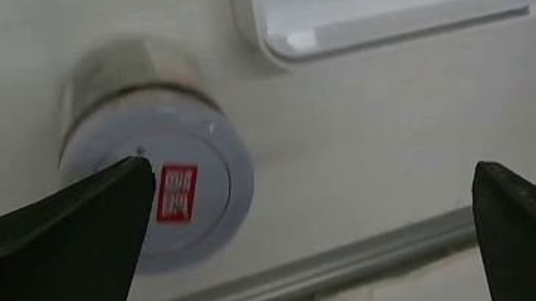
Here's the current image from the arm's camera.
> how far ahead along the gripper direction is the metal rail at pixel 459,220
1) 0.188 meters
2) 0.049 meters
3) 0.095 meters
3
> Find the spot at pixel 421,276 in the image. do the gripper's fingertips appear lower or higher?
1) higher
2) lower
1
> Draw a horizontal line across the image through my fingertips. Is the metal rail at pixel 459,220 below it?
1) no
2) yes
2
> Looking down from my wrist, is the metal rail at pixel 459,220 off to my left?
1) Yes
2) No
2
